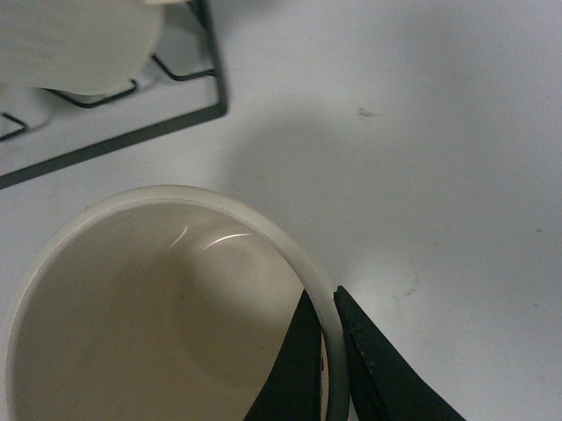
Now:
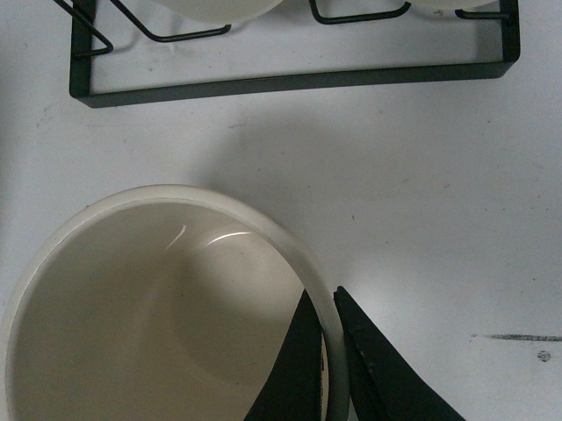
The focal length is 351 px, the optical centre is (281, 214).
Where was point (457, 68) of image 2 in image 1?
[188, 119]
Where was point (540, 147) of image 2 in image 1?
[261, 164]
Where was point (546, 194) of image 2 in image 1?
[270, 199]
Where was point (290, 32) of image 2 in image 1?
[78, 118]
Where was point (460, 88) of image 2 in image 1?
[200, 131]
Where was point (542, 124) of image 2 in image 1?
[259, 146]
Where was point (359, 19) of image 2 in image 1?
[118, 99]
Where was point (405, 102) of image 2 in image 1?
[164, 151]
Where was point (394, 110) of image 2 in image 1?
[157, 159]
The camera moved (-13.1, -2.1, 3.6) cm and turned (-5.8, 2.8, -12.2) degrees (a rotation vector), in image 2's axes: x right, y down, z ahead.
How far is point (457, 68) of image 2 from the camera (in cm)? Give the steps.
In image 1: (188, 119)
Lens distortion: small
Without the rotation = (188, 119) rotated by (5.8, -2.8, 12.2) degrees = (193, 58)
Shift in x = 193 - 457 = -264 px
Pixels from centre = 193 - 281 = -88 px
Depth = (focal length × move right - pixels from centre × move ahead) / shift = (351 × (-13.1) - (-88) × 3.6) / (-264) = (-4598.1 - (-316.8)) / (-264) = -4281.3 / (-264) = 16.2 cm
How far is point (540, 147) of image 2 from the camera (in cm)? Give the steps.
In image 1: (261, 164)
Lens distortion: small
Without the rotation = (261, 164) rotated by (5.8, -2.8, 12.2) degrees = (258, 122)
Shift in x = 258 - 540 = -282 px
Pixels from centre = 258 - 281 = -23 px
Depth = (focal length × move right - pixels from centre × move ahead) / shift = (351 × (-13.1) - (-23) × 3.6) / (-282) = (-4598.1 - (-82.8)) / (-282) = -4515.3 / (-282) = 16.0 cm
